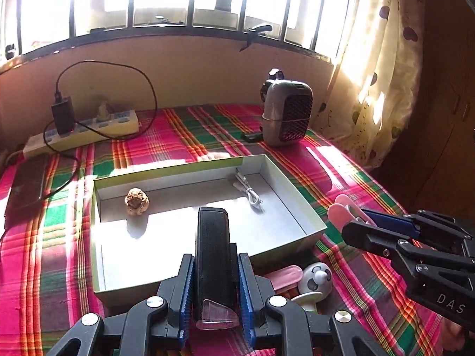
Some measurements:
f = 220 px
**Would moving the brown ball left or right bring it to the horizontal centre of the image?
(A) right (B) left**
A

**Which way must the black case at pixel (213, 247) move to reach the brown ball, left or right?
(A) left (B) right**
A

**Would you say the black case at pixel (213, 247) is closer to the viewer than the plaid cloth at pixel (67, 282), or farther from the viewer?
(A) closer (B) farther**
A

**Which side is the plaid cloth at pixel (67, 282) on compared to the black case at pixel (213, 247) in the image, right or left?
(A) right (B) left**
B

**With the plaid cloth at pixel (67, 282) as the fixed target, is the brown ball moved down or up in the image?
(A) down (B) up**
A

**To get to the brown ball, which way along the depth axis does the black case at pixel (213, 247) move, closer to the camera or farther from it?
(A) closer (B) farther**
B

